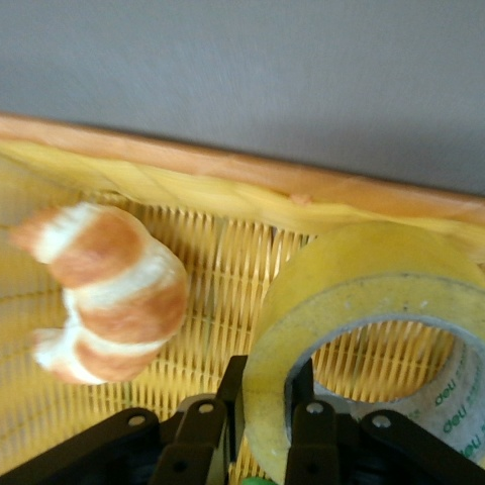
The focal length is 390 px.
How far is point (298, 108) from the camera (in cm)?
20.1
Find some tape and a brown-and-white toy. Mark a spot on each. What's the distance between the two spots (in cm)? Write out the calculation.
Tape: pixel (402, 293), depth ≈ 11.6 cm
Brown-and-white toy: pixel (104, 293), depth ≈ 17.7 cm
Gap across the image ≈ 11.9 cm
Depth gap = 17.7 - 11.6 = 6.1 cm
Total distance = √(gap across the image² + depth gap²) = √(11.9² + 6.1²) = 13.4 cm
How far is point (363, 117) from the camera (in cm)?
20.0
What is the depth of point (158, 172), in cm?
16.1
